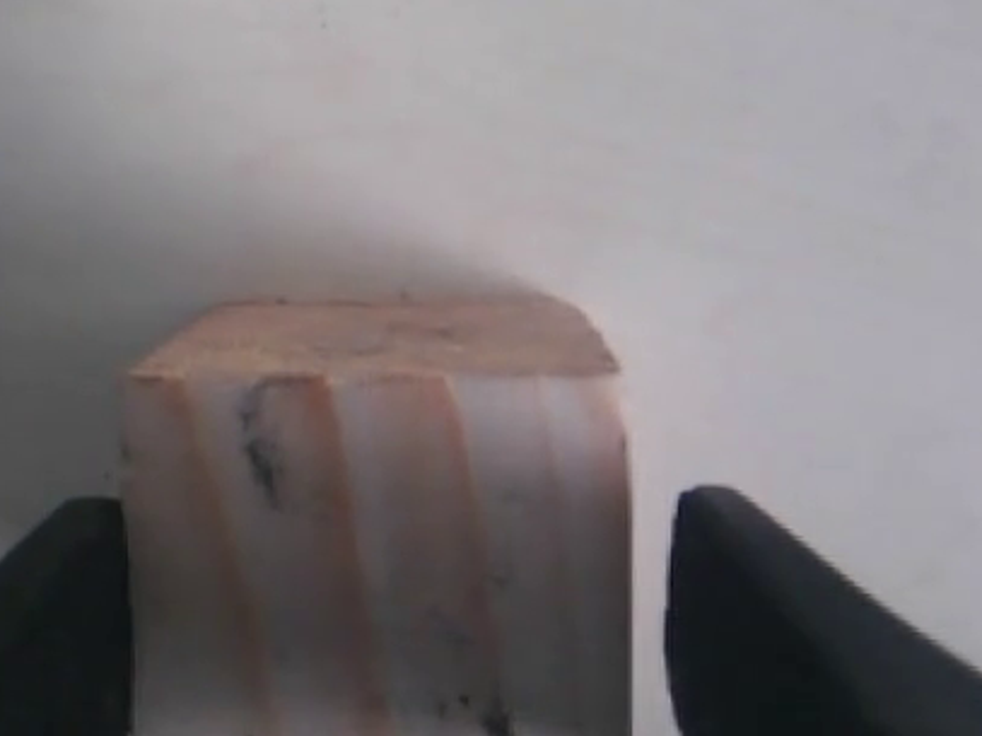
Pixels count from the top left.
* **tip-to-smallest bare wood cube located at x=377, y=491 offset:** Left by 0.3 cm, up by 1.2 cm, back by 0.2 cm.
